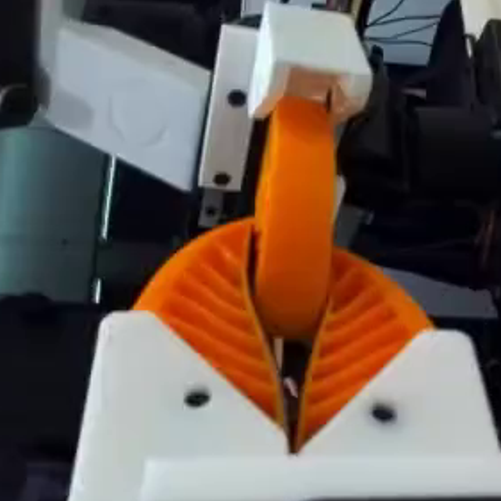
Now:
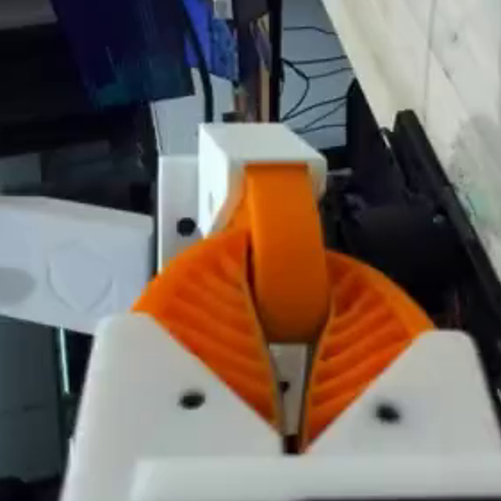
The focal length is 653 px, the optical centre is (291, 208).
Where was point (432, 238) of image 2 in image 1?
[486, 150]
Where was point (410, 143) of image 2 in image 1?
[493, 53]
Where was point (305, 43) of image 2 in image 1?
out of view
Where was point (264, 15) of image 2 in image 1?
out of view
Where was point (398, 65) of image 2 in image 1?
out of view
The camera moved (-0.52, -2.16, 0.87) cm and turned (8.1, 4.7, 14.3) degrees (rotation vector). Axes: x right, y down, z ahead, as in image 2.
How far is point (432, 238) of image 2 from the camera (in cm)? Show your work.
Match in image 1: (486, 150)
Lens distortion: small
With the camera's turn undone = (486, 150) rotated by (-8.1, -4.7, -14.3) degrees = (420, 203)
Disparity in y = 203 − 238 = -35 px
Pixels from centre = 203 − 208 = -5 px
Depth = (focal length × move down − pixels from centre × move ahead) / disparity = (653 × (-2.16) − (-5) × 0.87) / (-35) = (-1410.48 − (-4.35)) / (-35) = -1406.13 / (-35) = 40.2 cm
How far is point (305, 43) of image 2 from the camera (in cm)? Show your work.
Match in image 1: out of view, so can't triangulate
Depth by eye ≈ 163.5 cm
